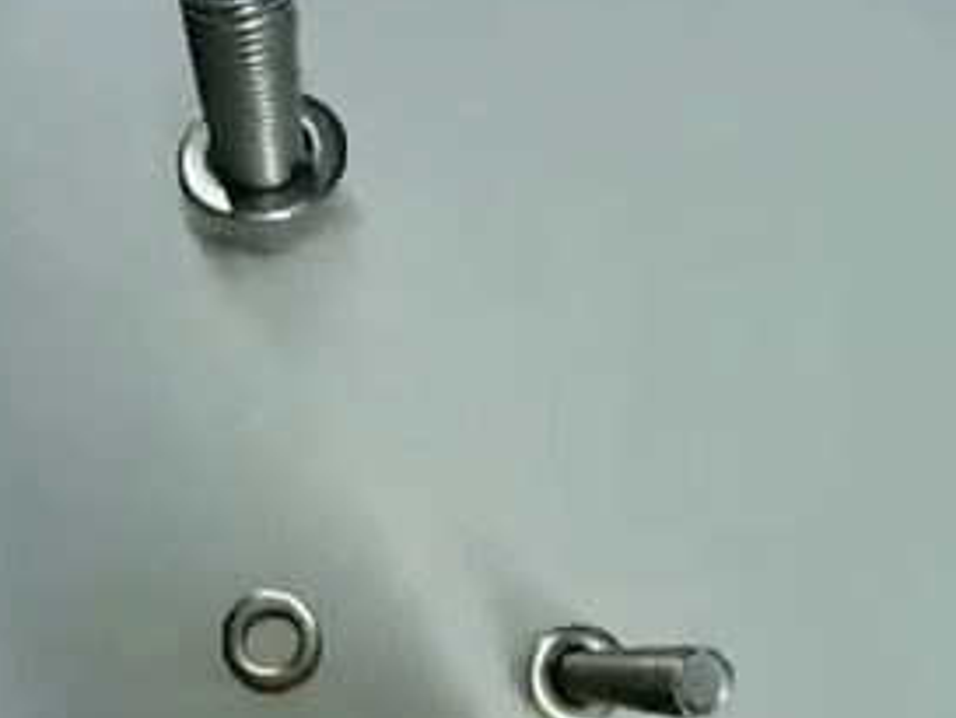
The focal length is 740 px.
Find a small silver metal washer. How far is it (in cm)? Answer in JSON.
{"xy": [264, 607], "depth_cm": 13.9}
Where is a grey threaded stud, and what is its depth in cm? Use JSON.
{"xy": [264, 145], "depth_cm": 13.3}
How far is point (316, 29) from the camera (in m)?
0.178
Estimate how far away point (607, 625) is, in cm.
14.3
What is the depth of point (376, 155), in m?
0.167
